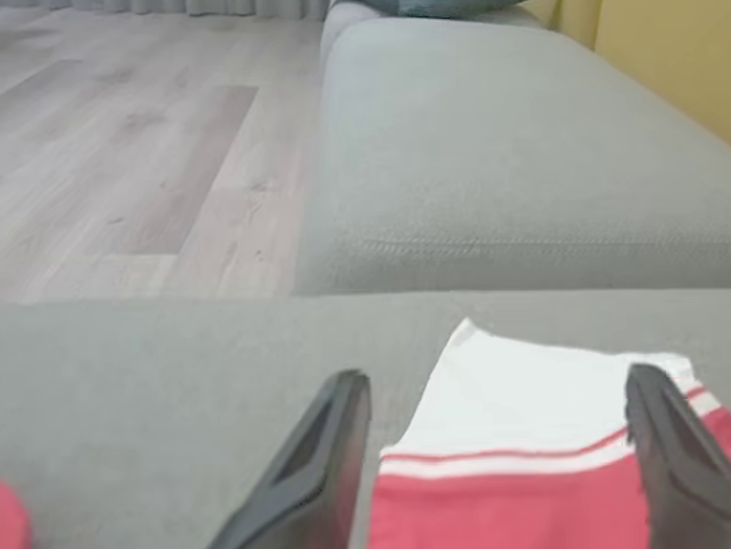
The estimated distance from the surface at (130, 498) to the surface at (554, 125) is 663 millimeters.
The distance of the surface at (560, 525) from the surface at (251, 3) is about 3721 millimeters.
Seen from the camera, the surface at (251, 3) lies at a depth of 3611 millimeters.
The z-distance from the camera to the surface at (7, 141) is 1858 millimeters.
The estimated depth of the surface at (256, 453) from the camera is 306 millimeters.
The range from the camera to the surface at (477, 306) is 424 millimeters.
